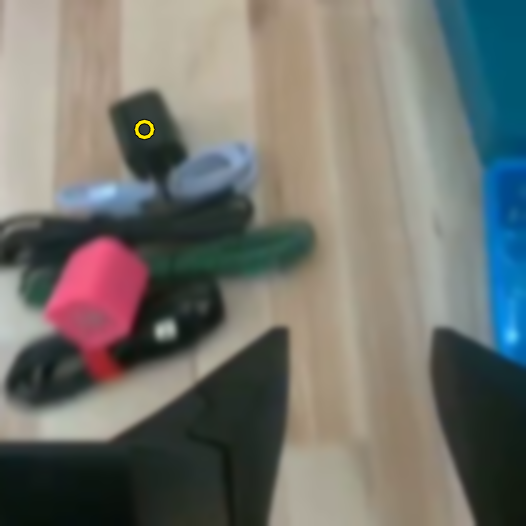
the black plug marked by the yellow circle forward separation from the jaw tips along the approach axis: 18 cm
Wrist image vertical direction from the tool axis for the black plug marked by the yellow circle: up
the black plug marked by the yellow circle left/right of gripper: left
